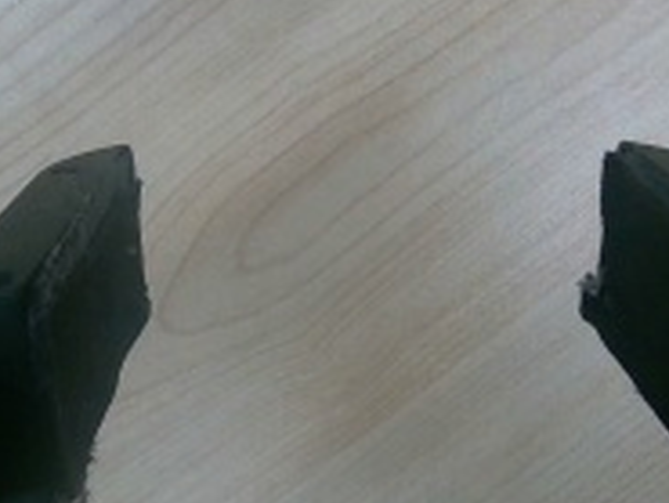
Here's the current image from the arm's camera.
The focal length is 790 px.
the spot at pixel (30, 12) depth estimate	6.4in
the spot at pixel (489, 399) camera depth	7.0in
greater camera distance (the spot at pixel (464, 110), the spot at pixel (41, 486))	the spot at pixel (464, 110)
